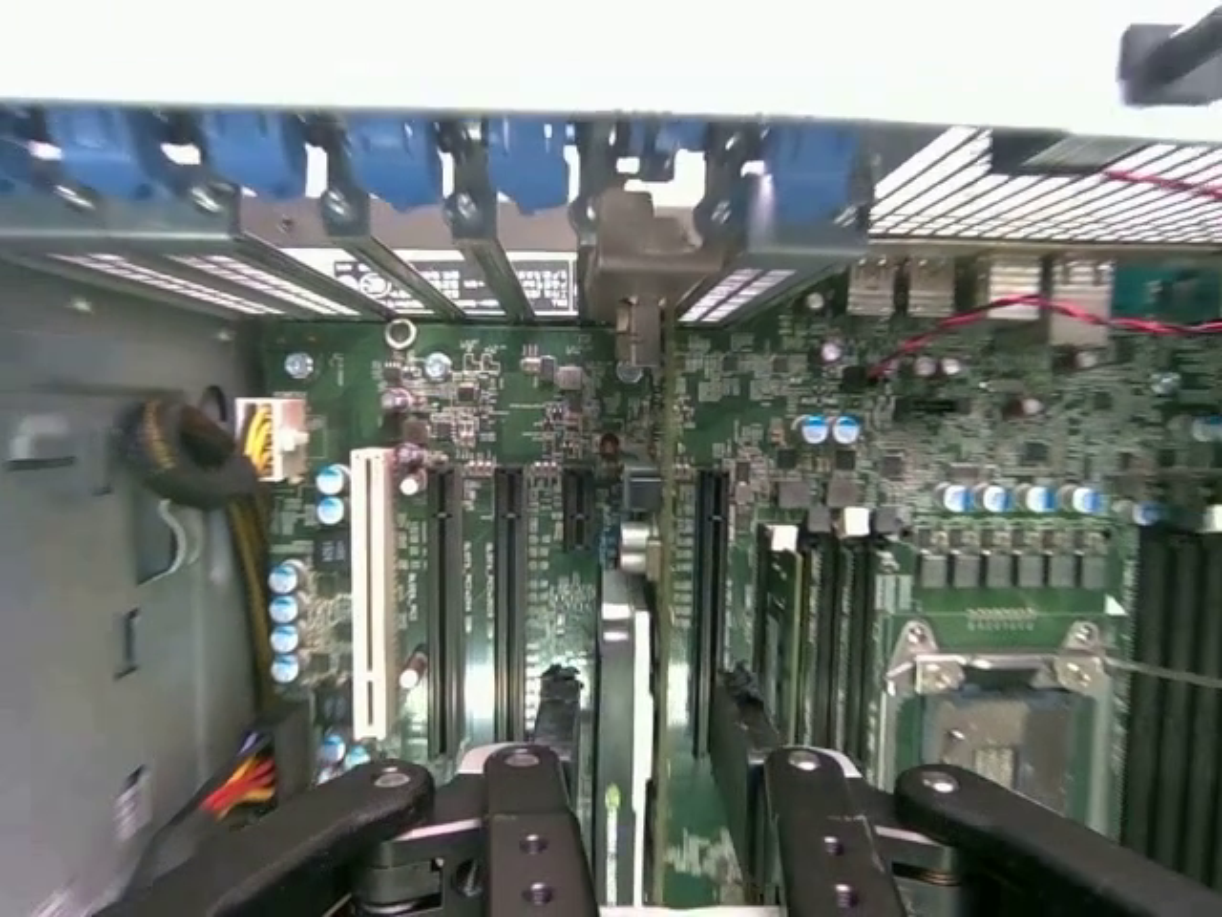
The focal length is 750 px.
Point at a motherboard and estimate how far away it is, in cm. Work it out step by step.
Location: (884, 505)
Edge pixels: (271, 637), (1143, 546)
Apparent size = √((1143 - 271)² + (637 - 546)²) = 877 px
True size ≈ 27.4 cm
Distance = focal length × true size / apparent size = 750 × 27.4 / 877 = 23.4 cm
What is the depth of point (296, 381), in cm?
22.7
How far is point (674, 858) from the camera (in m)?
0.242
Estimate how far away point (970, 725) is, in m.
0.240
